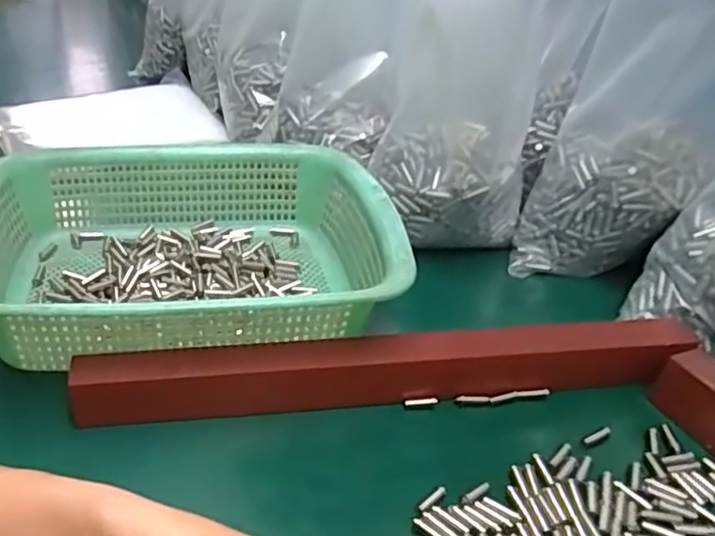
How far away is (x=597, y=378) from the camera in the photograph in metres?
0.453

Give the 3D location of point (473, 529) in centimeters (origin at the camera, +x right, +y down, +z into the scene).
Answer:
(5.9, 13.9, 34.1)

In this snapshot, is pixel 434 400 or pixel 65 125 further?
pixel 65 125

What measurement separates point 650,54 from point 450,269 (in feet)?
0.678

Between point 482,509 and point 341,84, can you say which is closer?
point 482,509

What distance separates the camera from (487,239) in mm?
573

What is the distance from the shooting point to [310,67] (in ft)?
2.015

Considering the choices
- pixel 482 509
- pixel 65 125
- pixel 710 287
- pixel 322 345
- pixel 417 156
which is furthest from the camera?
pixel 65 125

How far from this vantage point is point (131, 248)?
502 mm

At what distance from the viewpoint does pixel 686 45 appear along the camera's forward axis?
46.3 cm

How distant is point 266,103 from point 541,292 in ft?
1.122

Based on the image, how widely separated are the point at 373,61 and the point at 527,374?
1.017 feet

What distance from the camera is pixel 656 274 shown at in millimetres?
502

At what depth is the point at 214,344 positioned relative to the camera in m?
0.380

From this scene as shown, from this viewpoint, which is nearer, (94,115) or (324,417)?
(324,417)

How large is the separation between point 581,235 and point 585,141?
7.7 centimetres

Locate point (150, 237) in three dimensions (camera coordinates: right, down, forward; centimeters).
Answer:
(-17.8, -2.6, 51.3)

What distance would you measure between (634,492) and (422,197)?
0.258 m

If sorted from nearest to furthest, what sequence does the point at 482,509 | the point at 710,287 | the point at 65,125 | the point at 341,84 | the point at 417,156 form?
the point at 482,509 < the point at 710,287 < the point at 417,156 < the point at 341,84 < the point at 65,125

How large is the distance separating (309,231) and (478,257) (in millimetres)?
151

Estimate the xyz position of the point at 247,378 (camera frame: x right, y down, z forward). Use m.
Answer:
(-0.068, 0.067, 0.369)

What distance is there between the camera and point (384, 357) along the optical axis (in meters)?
0.394

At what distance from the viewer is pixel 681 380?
43.0 cm
